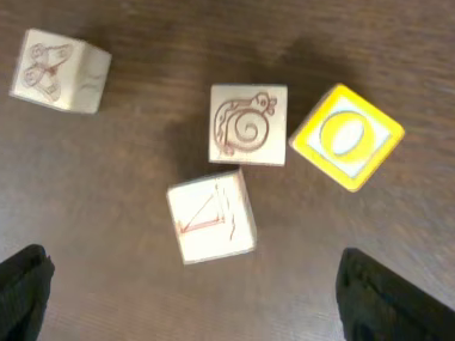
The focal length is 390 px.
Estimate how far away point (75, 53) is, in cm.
16.9
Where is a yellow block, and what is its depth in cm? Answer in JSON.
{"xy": [346, 138], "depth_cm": 14.8}
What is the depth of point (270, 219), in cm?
18.3
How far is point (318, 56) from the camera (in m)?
0.181
